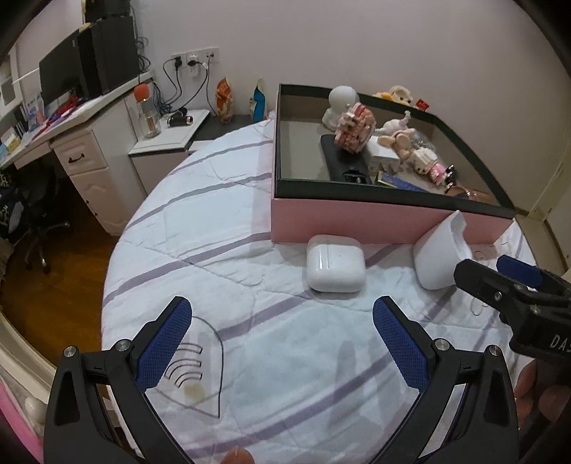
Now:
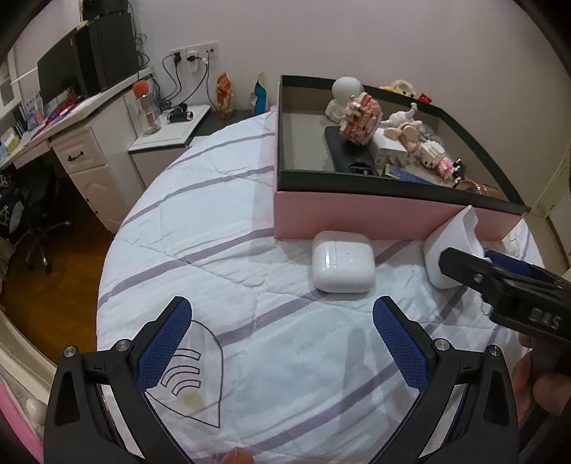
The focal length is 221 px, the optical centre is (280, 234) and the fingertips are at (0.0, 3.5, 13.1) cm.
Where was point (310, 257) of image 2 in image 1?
[304, 259]
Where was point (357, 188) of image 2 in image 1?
[350, 195]
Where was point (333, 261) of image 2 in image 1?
[326, 262]
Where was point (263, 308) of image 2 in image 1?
[261, 306]
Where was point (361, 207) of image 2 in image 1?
[353, 213]
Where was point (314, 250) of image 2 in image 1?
[309, 252]
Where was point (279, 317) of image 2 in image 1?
[275, 314]
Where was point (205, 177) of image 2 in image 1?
[206, 183]
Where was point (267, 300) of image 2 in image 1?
[264, 299]
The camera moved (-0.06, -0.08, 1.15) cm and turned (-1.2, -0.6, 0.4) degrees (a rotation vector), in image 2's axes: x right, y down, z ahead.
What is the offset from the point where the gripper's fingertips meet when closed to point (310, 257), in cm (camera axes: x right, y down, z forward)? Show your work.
In image 1: (304, 259)
Lens distortion: small
Without the rotation = (304, 259) rotated by (1.2, 0.6, -0.4) degrees = (306, 254)
Parallax in x = 306 - 310 = -4 px, too small to triangulate
Depth by eye ≈ 15.0 cm
Right of the camera = (x - centre x) * depth / focal length = (310 - 280) * 15.0 / 221 = 2.0 cm
Down from the camera = (y - centre y) * depth / focal length = (257 - 234) * 15.0 / 221 = 1.6 cm
From the fingertips = (right, down, depth) - fingertips = (2.0, 1.6, 15.0) - (0.0, 3.5, 13.1) = (2.0, -1.9, 1.9) cm
Between the fingers? no
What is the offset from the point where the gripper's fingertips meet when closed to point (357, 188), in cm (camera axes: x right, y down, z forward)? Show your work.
In image 1: (350, 195)
Lens distortion: small
Without the rotation = (350, 195) rotated by (1.2, 0.6, -0.4) degrees = (353, 190)
Parallax in x = 353 - 357 = -4 px, too small to triangulate
Depth by eye ≈ 12.2 cm
Right of the camera ≈ 4.6 cm
Down from the camera ≈ -2.7 cm
From the fingertips = (right, down, depth) - fingertips = (4.6, -2.7, 12.2) - (0.0, 3.5, 13.1) = (4.6, -6.2, -0.9) cm
Between the fingers? no
